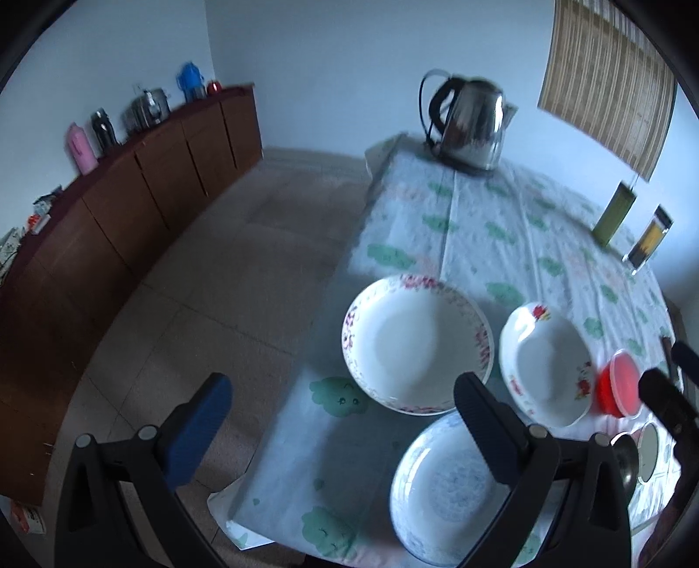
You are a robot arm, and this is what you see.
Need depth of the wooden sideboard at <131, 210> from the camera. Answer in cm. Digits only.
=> 114.6
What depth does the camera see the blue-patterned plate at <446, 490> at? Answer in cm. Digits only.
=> 20.5
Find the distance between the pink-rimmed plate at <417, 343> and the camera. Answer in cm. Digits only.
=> 30.5
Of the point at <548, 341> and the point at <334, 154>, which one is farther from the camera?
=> point at <334, 154>
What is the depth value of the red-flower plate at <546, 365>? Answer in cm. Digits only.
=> 28.0
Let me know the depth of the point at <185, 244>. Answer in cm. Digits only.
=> 158.0
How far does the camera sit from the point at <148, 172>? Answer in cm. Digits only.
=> 115.2
